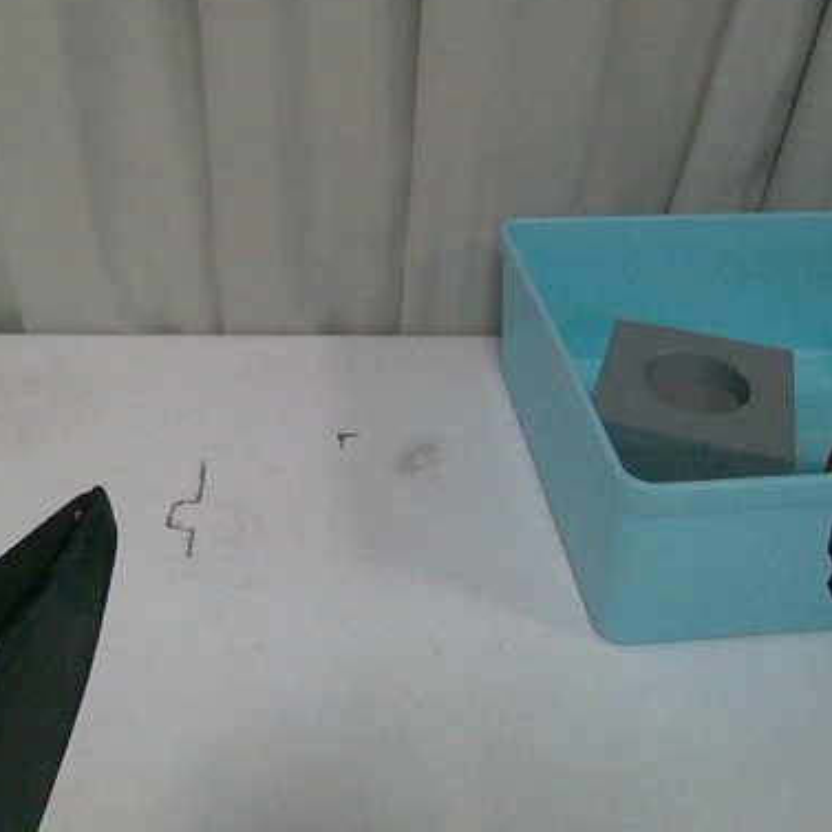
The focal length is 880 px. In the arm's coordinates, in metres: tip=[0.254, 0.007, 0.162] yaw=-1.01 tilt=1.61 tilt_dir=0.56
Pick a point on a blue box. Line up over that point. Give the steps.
Blue box: pixel (711, 557)
Going straight down, the gripper lands: below the image
Error right in the image ≈ 0.136 m
Error up in the image ≈ 0.188 m
Image right, in the arm's axes = (cos(yaw), sin(yaw)) = (cos(-1.01), sin(-1.01)) = (0.532, -0.847)
Image up, in the arm's axes = (-sin(yaw), cos(yaw)) = (0.847, 0.532)
Move = error right × image right + error up × image up = 0.136 × (0.532, -0.847) + 0.188 × (0.847, 0.532) = (0.232, -0.015) m
Goal = tip + move = (0.254, 0.007) + (0.232, -0.015) = (0.486, -0.008) m
Distance to move = √(0.232² + (-0.015)²) = 0.232 m
Lined up before the move (within 0.02 m)? 0.232 ≥ 0.02, so no
